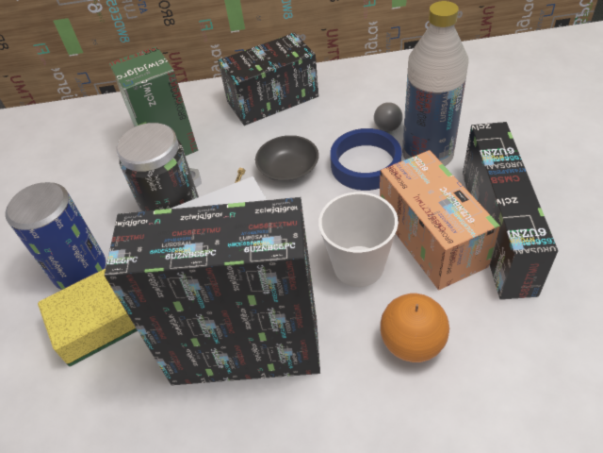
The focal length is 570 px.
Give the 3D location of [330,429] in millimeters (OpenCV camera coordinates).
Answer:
(27, 192, 544)

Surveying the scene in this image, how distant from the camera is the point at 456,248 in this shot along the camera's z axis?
0.58m

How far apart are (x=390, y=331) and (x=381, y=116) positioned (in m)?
0.34

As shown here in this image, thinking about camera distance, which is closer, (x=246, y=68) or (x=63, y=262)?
(x=63, y=262)

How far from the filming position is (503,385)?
55.7cm

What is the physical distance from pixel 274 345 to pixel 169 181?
0.772 ft

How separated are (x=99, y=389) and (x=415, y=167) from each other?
415mm

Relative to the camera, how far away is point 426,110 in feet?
2.22

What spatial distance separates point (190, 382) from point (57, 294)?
7.00 inches

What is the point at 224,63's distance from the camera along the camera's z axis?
0.81m

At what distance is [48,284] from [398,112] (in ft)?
1.62

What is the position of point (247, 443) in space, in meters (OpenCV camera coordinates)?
(-0.051, 0.204, 0.543)

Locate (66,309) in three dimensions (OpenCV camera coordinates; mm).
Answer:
(-249, 87, 609)

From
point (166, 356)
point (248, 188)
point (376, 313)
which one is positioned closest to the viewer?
point (166, 356)

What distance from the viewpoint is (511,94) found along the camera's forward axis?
2.724ft

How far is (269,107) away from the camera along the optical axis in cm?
83.5

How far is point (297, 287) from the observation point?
1.507 ft

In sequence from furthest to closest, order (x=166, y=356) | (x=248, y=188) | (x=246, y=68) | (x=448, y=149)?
(x=246, y=68) → (x=448, y=149) → (x=248, y=188) → (x=166, y=356)

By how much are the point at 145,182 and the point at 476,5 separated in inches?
30.49

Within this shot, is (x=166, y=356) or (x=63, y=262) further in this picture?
(x=63, y=262)

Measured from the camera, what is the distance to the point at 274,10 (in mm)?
1053

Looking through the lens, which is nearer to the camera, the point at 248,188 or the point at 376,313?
the point at 376,313

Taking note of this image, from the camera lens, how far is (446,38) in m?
0.62
